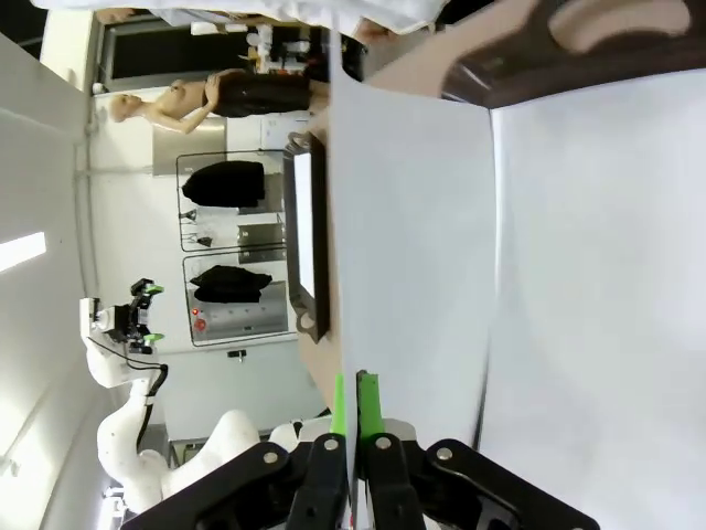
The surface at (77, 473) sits 2.71 m from the camera.
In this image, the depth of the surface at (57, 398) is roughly 2.74 m.
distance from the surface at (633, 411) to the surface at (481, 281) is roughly 0.13 m
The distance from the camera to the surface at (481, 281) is 0.25 m.
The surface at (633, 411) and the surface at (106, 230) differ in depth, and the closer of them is the surface at (633, 411).
